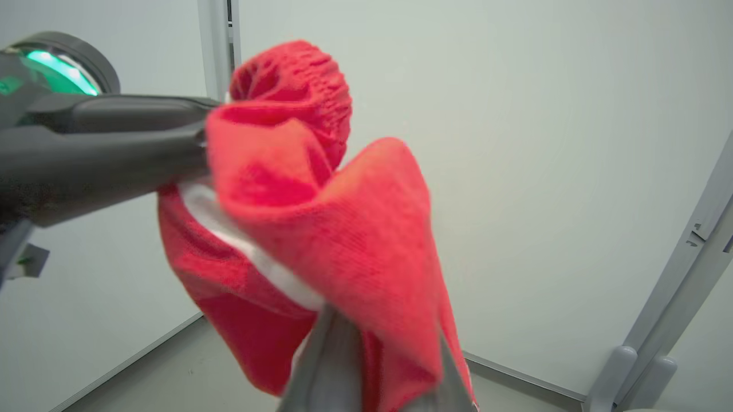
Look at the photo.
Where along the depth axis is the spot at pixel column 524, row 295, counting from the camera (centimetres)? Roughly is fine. 60 cm.
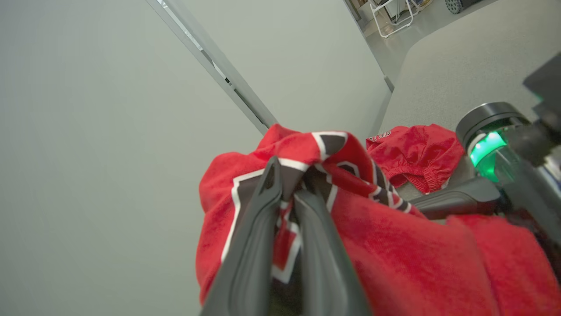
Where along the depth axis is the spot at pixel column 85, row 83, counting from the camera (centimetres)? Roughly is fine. 43 cm.
